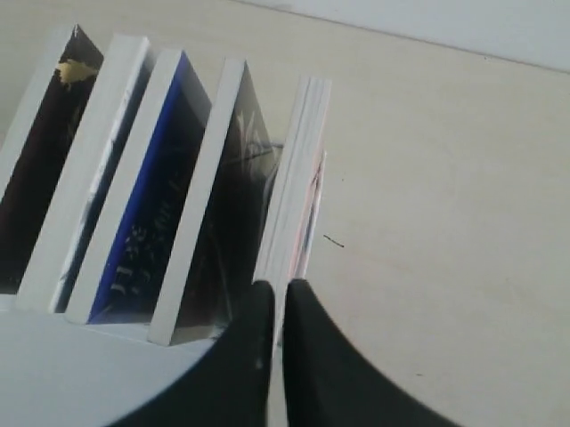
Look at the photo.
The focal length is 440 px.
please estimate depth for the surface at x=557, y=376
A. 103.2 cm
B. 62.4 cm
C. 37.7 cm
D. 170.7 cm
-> C
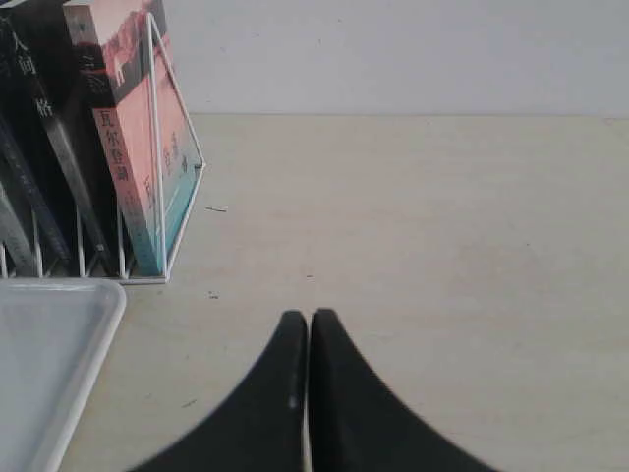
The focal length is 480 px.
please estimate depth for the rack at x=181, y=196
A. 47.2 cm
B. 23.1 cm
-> A
